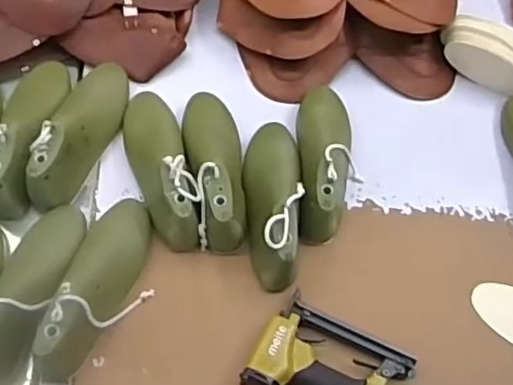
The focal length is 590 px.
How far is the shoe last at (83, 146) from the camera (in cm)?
84.9
